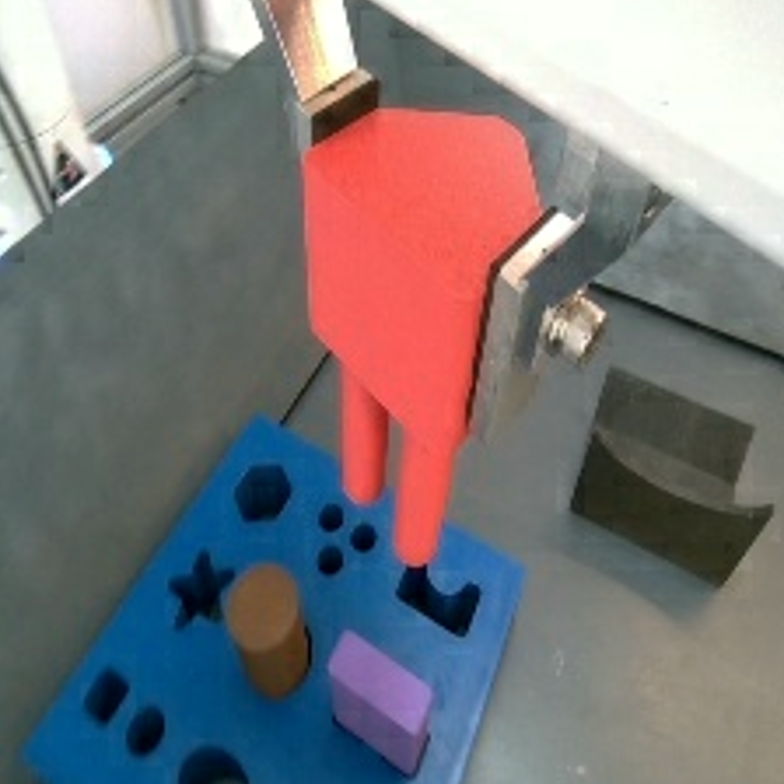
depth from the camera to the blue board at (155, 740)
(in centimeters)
34.4 cm
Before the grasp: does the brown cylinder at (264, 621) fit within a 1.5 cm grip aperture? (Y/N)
N
